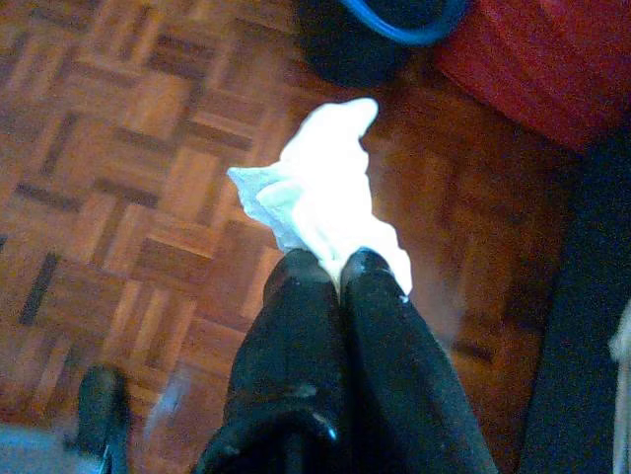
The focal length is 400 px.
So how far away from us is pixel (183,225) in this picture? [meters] 0.674 meters
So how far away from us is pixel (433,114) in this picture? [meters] 0.807 meters
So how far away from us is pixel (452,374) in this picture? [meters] 0.061 meters
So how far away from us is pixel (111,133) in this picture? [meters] 0.693 meters
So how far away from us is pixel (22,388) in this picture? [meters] 0.631 meters
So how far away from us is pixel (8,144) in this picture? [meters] 0.687 meters
